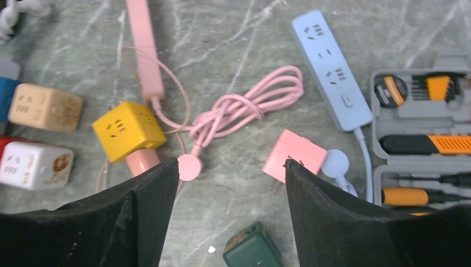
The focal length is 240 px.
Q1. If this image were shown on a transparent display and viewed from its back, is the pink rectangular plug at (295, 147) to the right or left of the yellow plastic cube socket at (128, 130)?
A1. left

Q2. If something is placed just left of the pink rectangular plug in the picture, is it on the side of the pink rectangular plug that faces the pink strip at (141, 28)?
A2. yes

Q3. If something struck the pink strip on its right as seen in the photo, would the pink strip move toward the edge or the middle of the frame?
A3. the edge

